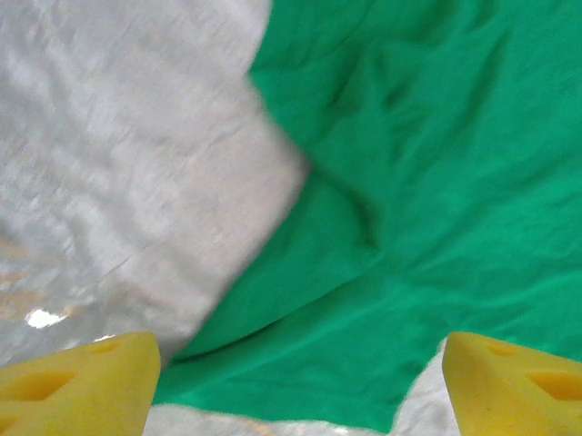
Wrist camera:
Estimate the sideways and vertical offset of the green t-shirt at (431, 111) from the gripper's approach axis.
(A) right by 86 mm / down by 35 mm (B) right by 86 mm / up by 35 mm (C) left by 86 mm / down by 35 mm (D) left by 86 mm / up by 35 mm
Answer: (B)
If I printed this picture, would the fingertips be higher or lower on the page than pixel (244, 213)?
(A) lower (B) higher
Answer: (A)
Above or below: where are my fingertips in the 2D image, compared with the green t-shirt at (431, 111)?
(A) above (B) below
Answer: (B)
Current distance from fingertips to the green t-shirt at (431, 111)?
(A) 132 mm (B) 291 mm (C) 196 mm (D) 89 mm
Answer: (C)
